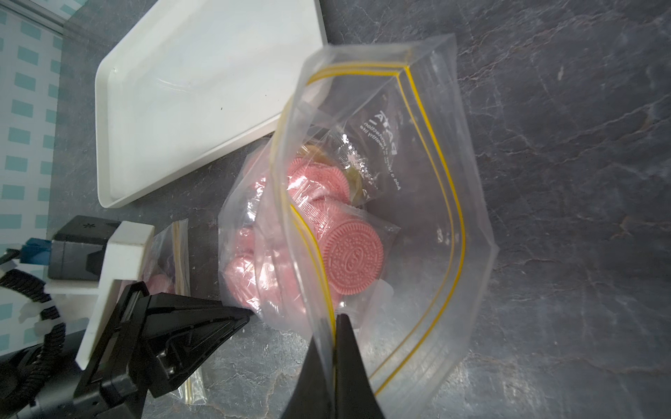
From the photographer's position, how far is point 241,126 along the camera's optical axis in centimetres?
25.8

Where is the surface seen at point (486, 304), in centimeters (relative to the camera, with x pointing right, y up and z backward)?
(10.2, -6.2, -15.2)

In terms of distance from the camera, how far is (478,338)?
152mm

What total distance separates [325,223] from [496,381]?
141 mm

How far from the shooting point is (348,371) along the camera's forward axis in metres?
0.07

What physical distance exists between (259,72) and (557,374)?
0.32m

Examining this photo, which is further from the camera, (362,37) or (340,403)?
(362,37)

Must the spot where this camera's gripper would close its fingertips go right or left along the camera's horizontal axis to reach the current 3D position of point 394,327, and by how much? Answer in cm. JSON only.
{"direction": "right", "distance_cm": 4.7}

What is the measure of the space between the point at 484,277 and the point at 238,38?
324 millimetres

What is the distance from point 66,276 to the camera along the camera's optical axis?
0.15 meters

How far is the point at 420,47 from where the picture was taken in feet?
0.60

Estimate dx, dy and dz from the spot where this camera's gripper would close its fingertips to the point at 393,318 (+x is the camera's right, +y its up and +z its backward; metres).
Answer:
(0.047, -0.029, -0.078)

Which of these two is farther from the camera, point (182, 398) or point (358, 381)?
point (182, 398)

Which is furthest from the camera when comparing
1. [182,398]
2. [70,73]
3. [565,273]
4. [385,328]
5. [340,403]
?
[70,73]

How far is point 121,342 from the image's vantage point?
0.542 ft

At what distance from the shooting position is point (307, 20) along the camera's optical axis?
0.747 ft

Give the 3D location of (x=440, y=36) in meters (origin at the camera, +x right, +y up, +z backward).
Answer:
(0.084, 0.116, -0.176)

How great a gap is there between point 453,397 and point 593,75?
0.20m

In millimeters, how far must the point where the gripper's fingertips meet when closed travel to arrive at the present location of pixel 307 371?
28

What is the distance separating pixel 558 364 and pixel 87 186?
2.164 feet

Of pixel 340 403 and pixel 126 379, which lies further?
pixel 126 379

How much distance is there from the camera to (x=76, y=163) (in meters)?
0.46

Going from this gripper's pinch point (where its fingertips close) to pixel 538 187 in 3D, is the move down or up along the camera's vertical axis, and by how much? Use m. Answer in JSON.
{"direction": "up", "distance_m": 0.059}

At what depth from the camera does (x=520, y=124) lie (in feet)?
0.49

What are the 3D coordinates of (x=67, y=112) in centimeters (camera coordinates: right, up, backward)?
(-56.6, 18.1, -50.5)

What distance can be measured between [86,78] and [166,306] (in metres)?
0.55

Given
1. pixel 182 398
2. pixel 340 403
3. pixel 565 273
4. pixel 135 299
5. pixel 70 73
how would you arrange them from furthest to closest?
pixel 70 73
pixel 182 398
pixel 135 299
pixel 565 273
pixel 340 403
